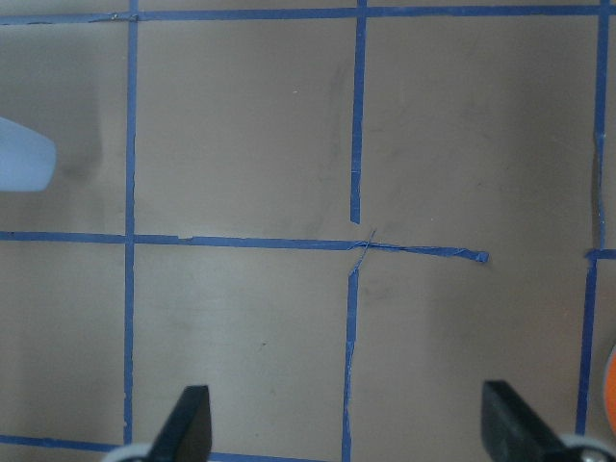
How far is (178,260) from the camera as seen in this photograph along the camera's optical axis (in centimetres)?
48.4

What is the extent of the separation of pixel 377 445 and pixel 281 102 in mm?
375

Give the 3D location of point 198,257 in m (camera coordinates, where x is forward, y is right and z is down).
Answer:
(0.481, -0.119, 0.027)

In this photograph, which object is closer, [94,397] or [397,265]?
[397,265]

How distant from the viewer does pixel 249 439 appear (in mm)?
486

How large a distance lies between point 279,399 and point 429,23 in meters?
0.420

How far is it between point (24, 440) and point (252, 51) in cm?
50.8

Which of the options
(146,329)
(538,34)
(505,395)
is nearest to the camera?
(505,395)

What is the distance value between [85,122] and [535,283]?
503 mm

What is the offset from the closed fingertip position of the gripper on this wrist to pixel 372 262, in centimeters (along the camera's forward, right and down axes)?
(30.3, 5.4, -2.7)

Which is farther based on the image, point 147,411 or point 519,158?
point 147,411

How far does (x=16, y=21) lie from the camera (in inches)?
19.20

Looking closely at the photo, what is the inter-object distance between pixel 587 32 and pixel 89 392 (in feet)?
2.109

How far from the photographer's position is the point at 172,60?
0.473 meters

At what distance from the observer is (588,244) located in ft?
1.452

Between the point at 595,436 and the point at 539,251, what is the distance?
0.198 m

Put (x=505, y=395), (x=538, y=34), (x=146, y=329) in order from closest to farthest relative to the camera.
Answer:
(x=505, y=395)
(x=538, y=34)
(x=146, y=329)

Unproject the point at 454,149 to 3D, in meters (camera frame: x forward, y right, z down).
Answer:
(0.450, 0.146, -0.084)

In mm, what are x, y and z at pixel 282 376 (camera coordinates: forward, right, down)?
(479, -29, 155)

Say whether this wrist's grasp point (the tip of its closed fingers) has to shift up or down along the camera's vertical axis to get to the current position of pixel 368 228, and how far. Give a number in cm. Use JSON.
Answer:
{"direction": "up", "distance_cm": 6.2}

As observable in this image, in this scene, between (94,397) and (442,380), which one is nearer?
(442,380)

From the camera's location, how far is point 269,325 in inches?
18.80

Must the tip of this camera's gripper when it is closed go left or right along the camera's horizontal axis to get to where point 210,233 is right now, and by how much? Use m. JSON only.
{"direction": "left", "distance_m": 0.118}

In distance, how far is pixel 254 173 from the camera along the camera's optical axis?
1.545ft

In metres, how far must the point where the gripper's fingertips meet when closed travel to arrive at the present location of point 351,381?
0.329

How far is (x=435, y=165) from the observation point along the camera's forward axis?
1.486ft

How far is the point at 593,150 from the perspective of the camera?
1.436ft
